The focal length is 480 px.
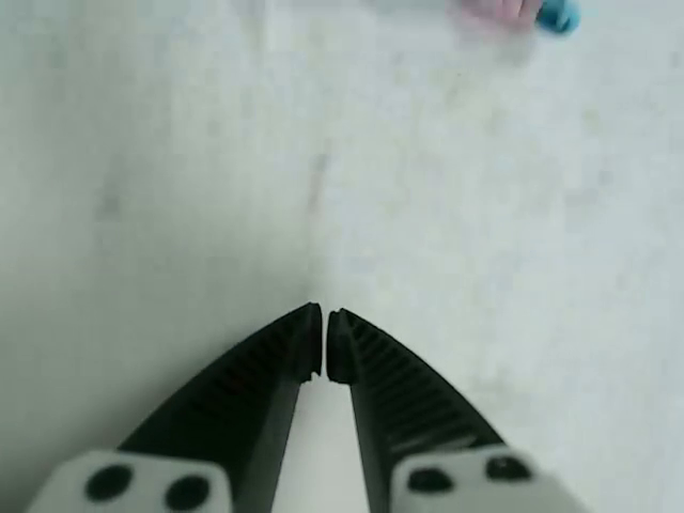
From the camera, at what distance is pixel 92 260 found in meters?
0.15

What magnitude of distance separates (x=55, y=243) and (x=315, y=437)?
3.99 inches

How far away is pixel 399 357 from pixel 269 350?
0.102ft

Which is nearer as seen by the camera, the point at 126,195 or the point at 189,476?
the point at 189,476

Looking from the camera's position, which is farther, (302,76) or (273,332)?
(302,76)

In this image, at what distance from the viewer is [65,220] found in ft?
0.49

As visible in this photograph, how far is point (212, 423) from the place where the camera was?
92 millimetres

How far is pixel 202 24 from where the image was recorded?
0.16 m

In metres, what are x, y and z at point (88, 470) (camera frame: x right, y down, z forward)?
(-0.042, 0.034, 0.076)

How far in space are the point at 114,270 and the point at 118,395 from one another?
38 millimetres

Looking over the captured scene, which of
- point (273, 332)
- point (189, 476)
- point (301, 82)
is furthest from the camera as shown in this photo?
point (301, 82)

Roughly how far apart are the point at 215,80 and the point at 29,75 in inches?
2.26

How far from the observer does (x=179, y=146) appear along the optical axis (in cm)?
15.8

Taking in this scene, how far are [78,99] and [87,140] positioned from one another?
1.4cm

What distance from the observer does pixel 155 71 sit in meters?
0.16

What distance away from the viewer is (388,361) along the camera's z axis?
11.2cm

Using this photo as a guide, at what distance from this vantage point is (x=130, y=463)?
7.8 cm

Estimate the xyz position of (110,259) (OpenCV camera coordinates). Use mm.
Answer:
(-76, 1, 151)

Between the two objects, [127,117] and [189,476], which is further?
[127,117]

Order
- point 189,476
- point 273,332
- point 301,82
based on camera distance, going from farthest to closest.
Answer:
point 301,82 → point 273,332 → point 189,476

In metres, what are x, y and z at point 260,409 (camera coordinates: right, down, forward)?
(-0.018, 0.030, 0.096)

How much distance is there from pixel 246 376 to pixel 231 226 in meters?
0.07

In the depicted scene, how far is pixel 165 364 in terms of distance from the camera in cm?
14.9
